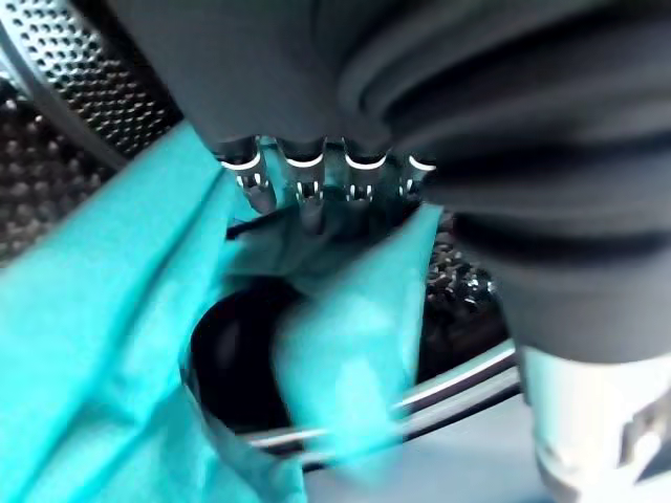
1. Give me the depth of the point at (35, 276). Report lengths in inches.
4.4 in
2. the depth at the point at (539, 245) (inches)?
2.5 in
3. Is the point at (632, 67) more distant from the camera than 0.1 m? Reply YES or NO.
NO
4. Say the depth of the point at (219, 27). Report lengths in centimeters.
5.9 cm
